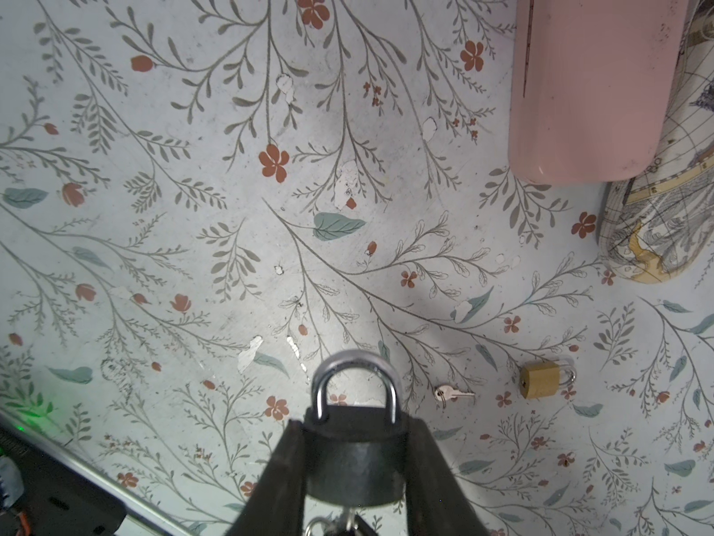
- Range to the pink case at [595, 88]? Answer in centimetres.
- about 14.9 cm
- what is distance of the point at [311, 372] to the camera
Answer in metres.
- about 0.219 m
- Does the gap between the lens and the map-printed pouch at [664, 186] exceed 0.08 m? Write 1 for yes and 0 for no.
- 1
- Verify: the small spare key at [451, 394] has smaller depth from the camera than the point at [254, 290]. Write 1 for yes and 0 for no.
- 0
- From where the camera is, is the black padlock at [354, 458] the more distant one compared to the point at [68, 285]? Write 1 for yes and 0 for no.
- 0
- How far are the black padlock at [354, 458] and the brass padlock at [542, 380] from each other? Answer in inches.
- about 8.1 in
